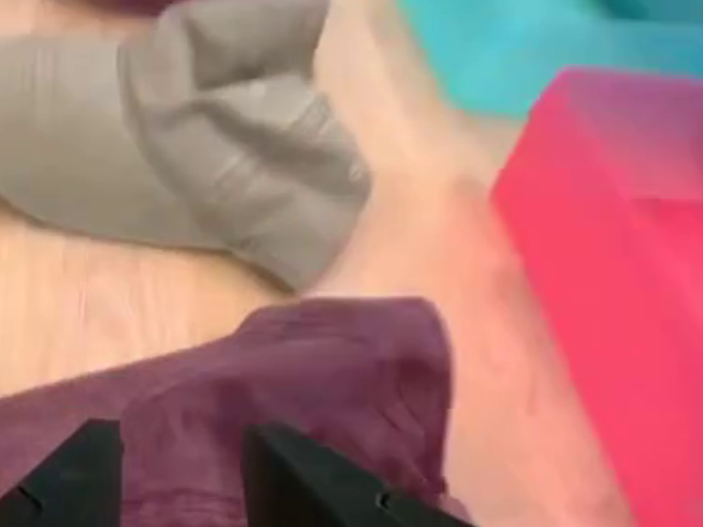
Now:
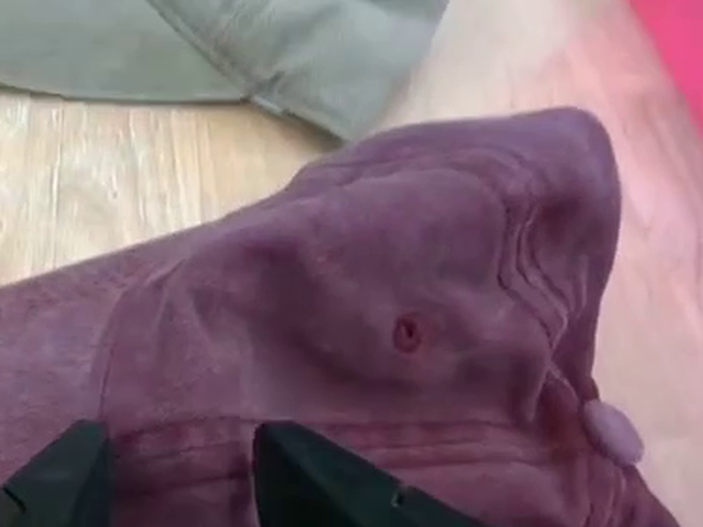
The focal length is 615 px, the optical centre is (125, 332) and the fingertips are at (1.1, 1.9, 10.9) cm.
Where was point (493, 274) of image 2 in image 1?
[374, 407]
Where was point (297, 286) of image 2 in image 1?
[248, 406]
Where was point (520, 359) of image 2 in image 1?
[391, 463]
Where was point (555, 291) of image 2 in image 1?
[416, 418]
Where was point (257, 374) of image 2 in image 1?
[221, 464]
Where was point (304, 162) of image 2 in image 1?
[259, 305]
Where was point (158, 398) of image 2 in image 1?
[155, 477]
